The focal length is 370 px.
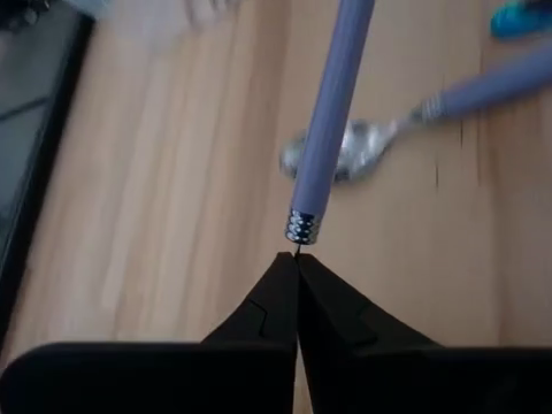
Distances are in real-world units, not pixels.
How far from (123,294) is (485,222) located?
9.02 inches

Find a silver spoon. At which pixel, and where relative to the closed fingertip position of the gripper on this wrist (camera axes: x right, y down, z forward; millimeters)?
(328, 115), offset (6, -43, -16)

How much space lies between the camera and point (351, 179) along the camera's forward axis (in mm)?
191

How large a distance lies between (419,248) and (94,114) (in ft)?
1.099

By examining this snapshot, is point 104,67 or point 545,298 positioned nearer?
point 545,298

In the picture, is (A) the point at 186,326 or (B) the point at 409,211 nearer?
(B) the point at 409,211

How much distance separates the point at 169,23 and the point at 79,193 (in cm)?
17.6

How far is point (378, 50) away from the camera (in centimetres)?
20.8

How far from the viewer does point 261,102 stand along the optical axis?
9.65 inches

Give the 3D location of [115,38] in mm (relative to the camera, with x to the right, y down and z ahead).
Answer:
(-171, -180, 392)

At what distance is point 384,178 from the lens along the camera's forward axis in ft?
0.601

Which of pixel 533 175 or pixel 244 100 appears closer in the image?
pixel 533 175

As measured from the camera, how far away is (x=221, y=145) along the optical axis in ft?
0.832

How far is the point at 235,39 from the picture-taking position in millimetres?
280

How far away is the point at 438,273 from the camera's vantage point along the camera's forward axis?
158mm

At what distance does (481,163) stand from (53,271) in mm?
334

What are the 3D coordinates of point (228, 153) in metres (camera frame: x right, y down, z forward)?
(-0.032, -0.035, 0.247)

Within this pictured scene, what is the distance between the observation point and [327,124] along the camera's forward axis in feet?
0.306
